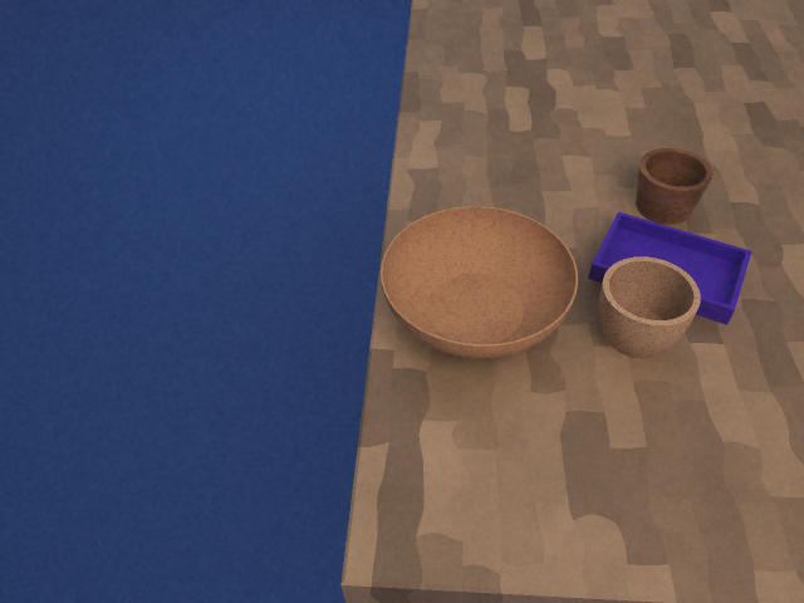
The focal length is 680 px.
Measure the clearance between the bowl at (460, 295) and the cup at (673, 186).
9.5 cm.

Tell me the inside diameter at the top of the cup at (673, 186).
4.2 cm.

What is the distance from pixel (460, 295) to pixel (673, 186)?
17.2 cm.

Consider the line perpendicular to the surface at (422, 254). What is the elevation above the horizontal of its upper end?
43°.

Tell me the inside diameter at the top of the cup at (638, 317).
4.9 cm.

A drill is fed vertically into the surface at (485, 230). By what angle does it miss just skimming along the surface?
31°.

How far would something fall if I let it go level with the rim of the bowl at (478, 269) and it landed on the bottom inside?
3.6 cm.

